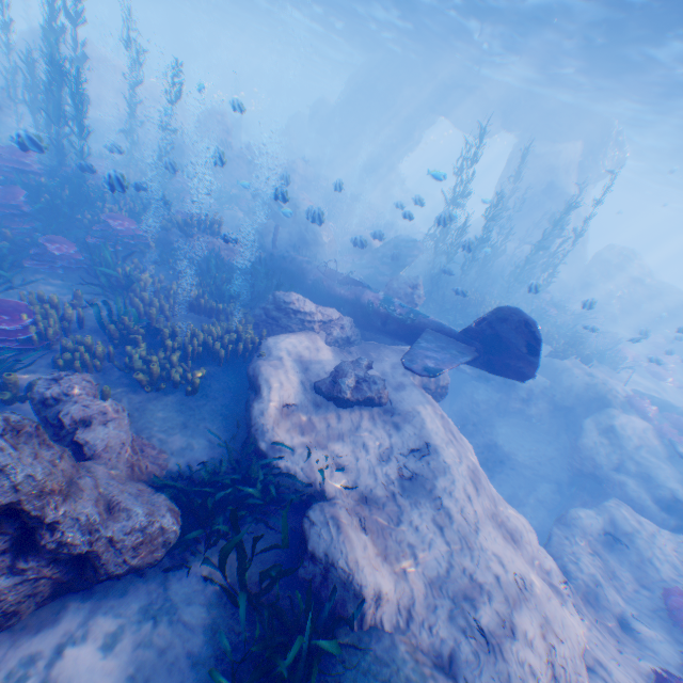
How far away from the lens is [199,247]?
12422mm

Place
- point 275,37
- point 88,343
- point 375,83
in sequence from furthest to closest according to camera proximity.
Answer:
point 275,37 > point 375,83 > point 88,343

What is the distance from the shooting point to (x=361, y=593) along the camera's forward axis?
4.61m

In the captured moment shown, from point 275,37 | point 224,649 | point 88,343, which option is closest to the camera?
point 224,649

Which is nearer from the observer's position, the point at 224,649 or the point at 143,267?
the point at 224,649

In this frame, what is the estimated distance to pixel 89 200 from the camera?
10.9 meters

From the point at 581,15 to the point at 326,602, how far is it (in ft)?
70.7

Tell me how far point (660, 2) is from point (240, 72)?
208ft

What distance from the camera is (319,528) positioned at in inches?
197

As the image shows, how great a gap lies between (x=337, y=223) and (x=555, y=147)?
52.7ft

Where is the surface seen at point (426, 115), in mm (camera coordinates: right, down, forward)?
(7938, -21119, 31953)

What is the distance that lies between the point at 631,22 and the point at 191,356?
2007 cm

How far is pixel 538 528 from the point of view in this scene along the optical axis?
14.2m

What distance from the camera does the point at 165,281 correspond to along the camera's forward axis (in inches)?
435

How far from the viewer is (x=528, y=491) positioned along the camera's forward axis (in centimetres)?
1488

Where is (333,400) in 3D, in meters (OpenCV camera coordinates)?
(-0.19, 1.38, 7.97)

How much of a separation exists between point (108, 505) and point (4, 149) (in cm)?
1289

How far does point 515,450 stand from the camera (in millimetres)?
15328

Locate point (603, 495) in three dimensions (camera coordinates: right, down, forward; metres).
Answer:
(9.15, 5.39, 11.93)

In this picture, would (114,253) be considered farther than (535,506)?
No

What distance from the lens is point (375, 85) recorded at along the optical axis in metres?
32.0

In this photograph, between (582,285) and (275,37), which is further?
(275,37)

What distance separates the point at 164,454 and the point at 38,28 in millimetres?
30042
